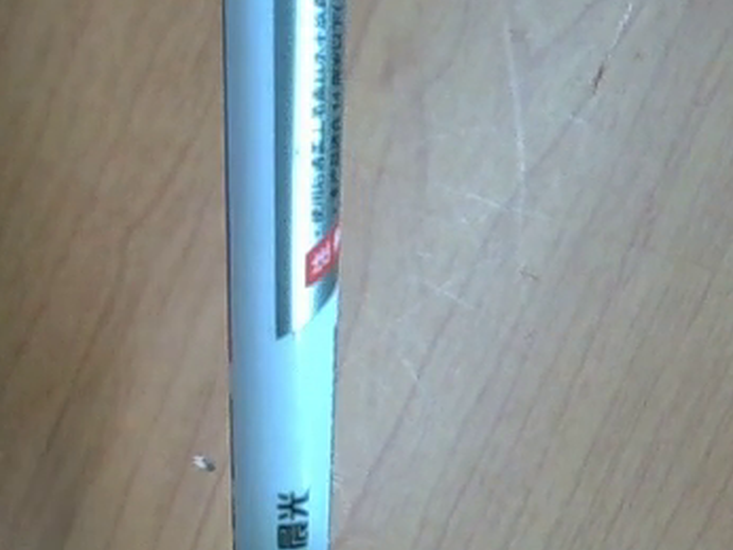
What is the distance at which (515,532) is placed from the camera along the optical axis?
16.5 centimetres

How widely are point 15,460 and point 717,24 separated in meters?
0.147

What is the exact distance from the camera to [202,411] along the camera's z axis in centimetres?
14.0

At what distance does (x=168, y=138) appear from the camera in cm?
13.1

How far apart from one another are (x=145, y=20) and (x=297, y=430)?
0.079 metres

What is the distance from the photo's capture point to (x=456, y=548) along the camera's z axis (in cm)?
16.1

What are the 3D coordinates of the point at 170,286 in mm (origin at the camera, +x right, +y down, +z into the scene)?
(-32, 2, 135)

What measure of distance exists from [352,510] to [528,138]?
75mm

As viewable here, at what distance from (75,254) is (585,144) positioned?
92 millimetres

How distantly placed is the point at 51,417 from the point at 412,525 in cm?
7.0

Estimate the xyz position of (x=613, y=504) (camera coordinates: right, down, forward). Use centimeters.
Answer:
(5.0, 4.7, 17.1)

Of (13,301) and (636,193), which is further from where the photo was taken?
(636,193)

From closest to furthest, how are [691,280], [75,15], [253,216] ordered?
[253,216], [75,15], [691,280]

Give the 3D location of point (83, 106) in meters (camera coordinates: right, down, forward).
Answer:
(-0.044, -0.026, 0.126)

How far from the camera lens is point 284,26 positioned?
66mm

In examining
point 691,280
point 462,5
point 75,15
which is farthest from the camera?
point 691,280

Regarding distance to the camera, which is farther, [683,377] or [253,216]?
[683,377]

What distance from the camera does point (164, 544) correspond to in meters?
0.141

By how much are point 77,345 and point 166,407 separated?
18mm

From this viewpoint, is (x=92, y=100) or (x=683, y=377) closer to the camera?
(x=92, y=100)

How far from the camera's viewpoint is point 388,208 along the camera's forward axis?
5.74 inches

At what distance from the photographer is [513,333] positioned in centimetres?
15.8

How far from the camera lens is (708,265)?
17.0 centimetres
